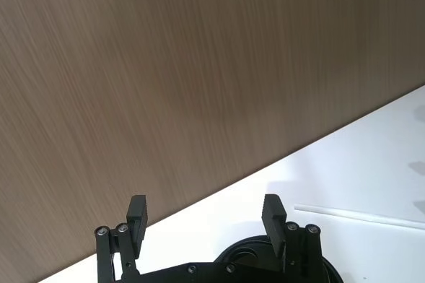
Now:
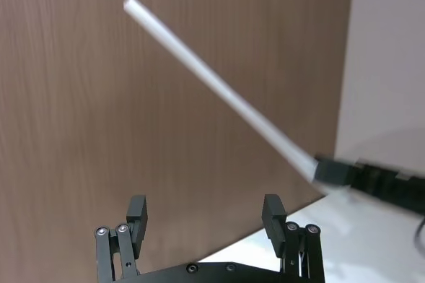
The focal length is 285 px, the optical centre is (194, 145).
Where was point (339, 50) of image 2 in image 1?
out of view
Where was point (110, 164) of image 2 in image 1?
[151, 58]
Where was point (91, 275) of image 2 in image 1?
[160, 178]
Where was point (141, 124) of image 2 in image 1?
[177, 3]
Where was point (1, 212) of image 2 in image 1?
[55, 119]
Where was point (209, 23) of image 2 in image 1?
out of view
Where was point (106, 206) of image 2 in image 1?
[158, 105]
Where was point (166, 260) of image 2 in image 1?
[238, 161]
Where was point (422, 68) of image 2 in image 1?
out of view
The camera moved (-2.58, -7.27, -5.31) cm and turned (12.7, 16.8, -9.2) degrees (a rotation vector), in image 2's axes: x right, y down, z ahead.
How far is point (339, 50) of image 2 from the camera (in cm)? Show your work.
Match in image 1: out of view, so can't triangulate
Estimated depth ≈ 69.4 cm
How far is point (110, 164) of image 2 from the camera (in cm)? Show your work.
Match in image 1: (151, 58)
Lens distortion: small
With the camera's turn undone = (151, 58) rotated by (-12.7, -16.8, 9.2) degrees = (74, 107)
Shift in y = 107 - 164 = -57 px
Pixels from centre = 107 - 145 = -38 px
Depth = (focal length × move down - pixels from centre × move ahead) / shift = (285 × (-7.27) - (-38) × (-5.31)) / (-57) = (-2071.95 - 201.78) / (-57) = -2273.73 / (-57) = 39.9 cm
